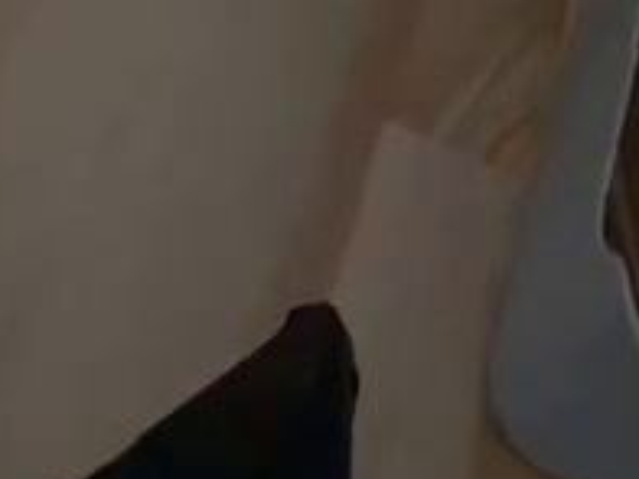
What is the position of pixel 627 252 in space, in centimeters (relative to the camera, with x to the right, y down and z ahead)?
(8.3, 0.4, 27.9)

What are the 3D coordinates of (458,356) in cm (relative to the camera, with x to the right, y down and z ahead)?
(3.6, 3.0, 27.3)

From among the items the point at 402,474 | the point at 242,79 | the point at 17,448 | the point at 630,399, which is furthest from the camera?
the point at 242,79

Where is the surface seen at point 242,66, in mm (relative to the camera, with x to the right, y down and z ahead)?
(-20, -47, 286)

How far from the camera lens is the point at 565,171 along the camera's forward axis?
0.269 m

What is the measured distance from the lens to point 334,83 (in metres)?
0.293

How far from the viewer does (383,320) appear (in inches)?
10.64

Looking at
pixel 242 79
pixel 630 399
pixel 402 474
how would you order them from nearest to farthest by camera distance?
1. pixel 630 399
2. pixel 402 474
3. pixel 242 79

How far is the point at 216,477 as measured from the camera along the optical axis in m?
0.070

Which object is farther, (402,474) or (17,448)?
(402,474)

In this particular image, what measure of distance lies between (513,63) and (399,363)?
0.103 metres

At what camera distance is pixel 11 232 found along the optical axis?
253mm

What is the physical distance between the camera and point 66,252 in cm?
25.5

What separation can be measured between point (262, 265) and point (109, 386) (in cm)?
4.7

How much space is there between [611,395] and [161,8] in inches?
6.16

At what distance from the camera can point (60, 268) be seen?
0.253 m

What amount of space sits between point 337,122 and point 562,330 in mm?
93

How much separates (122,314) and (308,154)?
65mm

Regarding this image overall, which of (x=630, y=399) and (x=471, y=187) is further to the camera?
(x=471, y=187)

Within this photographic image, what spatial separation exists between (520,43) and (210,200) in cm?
11.1

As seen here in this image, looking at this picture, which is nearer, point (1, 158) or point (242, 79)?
point (1, 158)

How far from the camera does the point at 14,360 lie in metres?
0.243

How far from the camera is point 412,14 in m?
0.309
